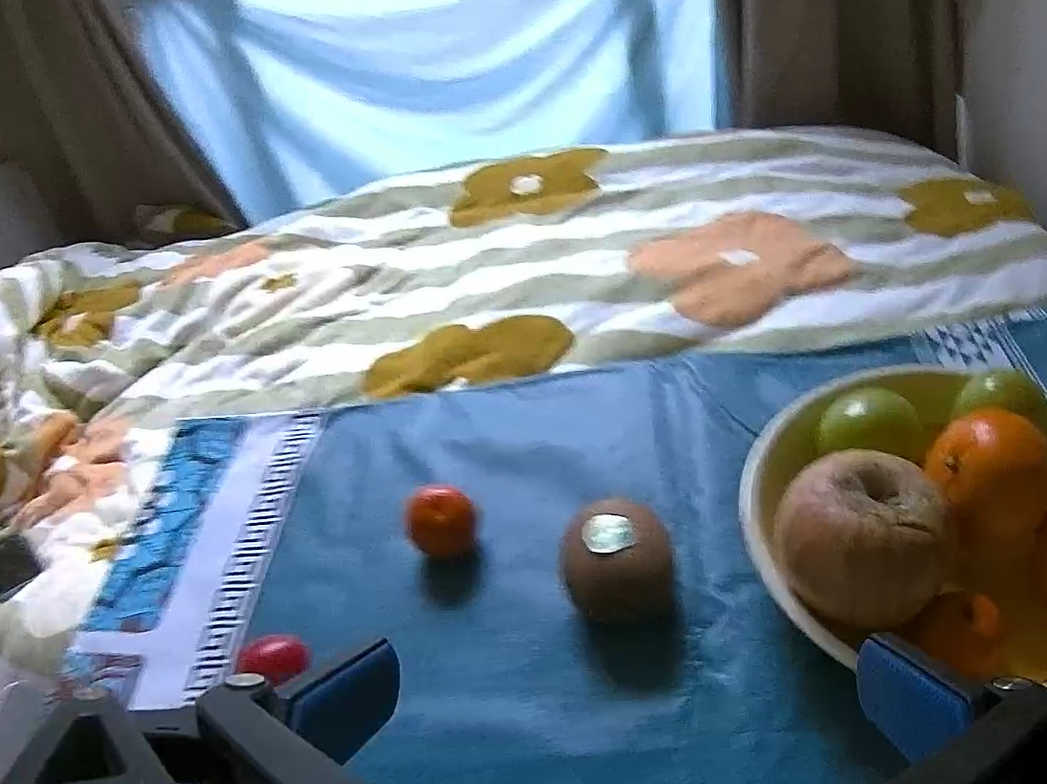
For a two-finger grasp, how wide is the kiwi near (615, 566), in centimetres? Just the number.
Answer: 4.7
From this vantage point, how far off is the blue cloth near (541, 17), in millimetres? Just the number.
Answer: 1313
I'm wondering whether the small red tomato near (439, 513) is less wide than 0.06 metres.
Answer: yes
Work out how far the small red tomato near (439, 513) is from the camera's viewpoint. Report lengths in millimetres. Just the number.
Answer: 330
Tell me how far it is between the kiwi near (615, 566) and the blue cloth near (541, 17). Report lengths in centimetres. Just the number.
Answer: 147.3
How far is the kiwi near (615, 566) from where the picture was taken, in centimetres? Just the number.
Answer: 28.8
